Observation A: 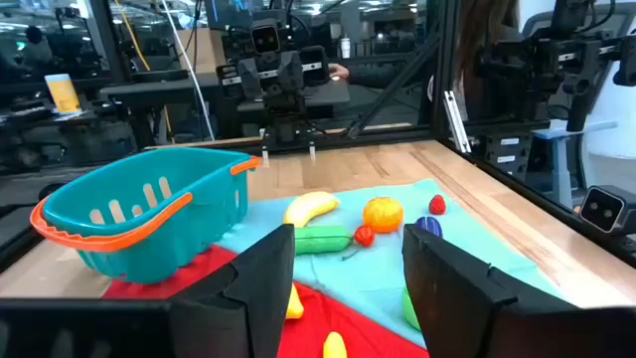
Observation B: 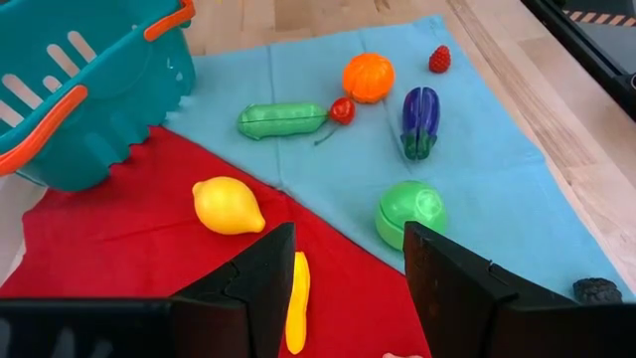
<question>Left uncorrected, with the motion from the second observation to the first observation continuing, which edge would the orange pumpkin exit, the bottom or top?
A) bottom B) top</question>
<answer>A</answer>
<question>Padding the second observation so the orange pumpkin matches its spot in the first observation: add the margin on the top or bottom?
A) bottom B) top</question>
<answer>B</answer>
